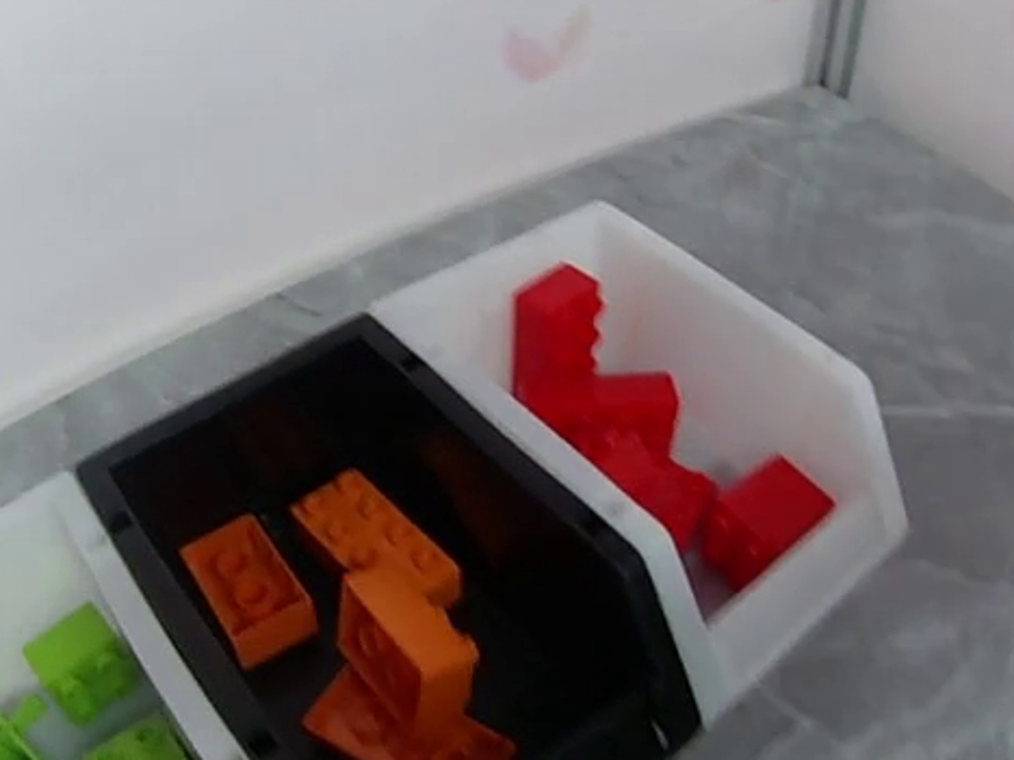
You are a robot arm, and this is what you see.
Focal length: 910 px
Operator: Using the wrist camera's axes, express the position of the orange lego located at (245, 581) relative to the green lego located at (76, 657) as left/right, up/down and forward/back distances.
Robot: Right 2.2 inches, up 1.0 inches, forward 1.1 inches.
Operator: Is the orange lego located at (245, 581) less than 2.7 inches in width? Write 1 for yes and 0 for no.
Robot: 1
